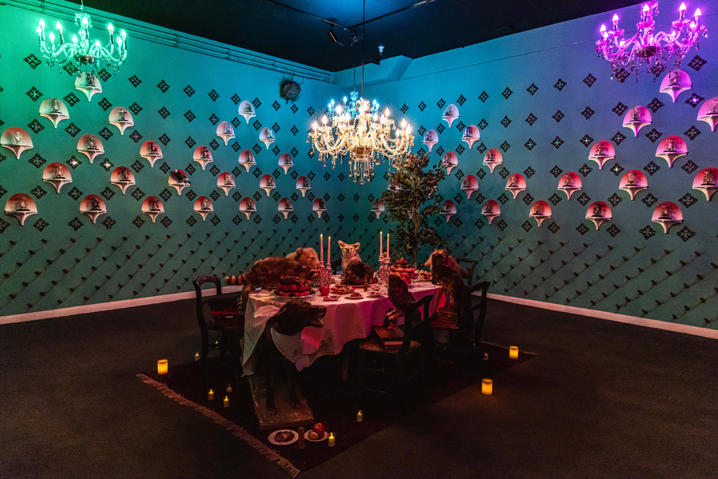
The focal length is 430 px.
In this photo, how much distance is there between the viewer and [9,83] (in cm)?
518

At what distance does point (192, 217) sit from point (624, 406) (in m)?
6.15

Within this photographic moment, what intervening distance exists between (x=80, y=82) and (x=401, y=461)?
5976mm

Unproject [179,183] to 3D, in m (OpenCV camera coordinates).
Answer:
(-2.79, -0.87, 6.67)

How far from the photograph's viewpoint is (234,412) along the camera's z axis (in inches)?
123

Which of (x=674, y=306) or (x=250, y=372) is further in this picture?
(x=674, y=306)

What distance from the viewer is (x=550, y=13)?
575 cm

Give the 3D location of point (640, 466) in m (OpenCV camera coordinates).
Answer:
(1.66, 1.34, 2.53)

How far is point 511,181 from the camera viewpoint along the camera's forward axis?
22.0 ft

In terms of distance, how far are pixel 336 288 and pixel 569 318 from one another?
3756mm

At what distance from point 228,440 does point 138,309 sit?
4086mm

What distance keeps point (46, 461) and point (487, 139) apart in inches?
261

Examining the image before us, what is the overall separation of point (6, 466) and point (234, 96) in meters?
6.06

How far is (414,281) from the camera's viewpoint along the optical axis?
433cm

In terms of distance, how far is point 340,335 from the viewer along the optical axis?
337 centimetres

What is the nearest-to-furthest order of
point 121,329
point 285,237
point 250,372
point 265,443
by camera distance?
point 265,443 → point 250,372 → point 121,329 → point 285,237

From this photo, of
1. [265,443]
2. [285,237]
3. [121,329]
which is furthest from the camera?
[285,237]

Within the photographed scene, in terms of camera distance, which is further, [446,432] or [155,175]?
[155,175]

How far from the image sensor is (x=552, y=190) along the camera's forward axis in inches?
251

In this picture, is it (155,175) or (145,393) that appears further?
(155,175)

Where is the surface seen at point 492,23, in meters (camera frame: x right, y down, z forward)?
(1.90, -3.08, 6.13)

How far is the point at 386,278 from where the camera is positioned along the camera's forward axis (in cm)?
397

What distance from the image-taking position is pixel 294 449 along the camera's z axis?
8.65 ft
